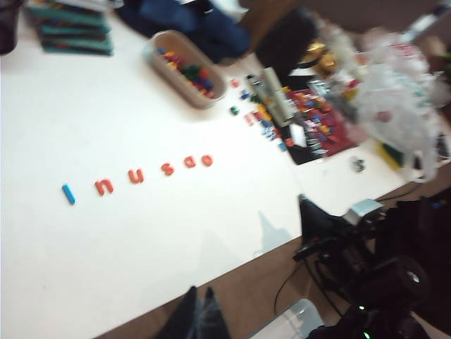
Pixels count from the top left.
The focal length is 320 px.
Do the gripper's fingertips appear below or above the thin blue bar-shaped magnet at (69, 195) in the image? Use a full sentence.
The gripper's fingertips appear below the thin blue bar-shaped magnet at (69, 195) in the image.
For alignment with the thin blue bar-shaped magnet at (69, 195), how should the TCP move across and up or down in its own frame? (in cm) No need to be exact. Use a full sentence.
In the gripper's own frame, pointing the fingers straight at the thin blue bar-shaped magnet at (69, 195) calls for a shift of 23 centimeters left and 18 centimeters down.
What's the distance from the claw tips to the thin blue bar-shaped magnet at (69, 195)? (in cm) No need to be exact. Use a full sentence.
The thin blue bar-shaped magnet at (69, 195) is located 44 centimeters from the end effector's fingertips.
